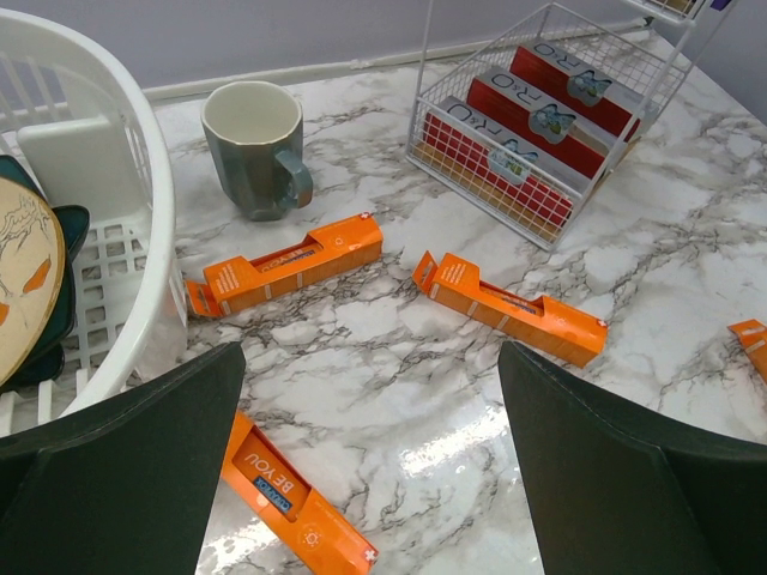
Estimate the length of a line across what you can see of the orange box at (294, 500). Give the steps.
Real size ≈ 4.0 cm
Edge pixels: (267, 526), (310, 486)
Size in the image = √((310 − 267)² + (526 − 486)²) = 59 px
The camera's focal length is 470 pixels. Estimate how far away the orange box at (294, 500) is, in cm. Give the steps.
Distance = focal length × real size ÷ size in the image = 470 × 4.0 ÷ 59 = 31.9 cm
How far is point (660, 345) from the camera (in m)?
0.450
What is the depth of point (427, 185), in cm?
52.6
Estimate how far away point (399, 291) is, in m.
0.449
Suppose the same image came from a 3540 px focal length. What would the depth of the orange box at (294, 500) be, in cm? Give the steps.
Distance = focal length × real size ÷ size in the image = 3540 × 4.0 ÷ 59 = 240.0 cm
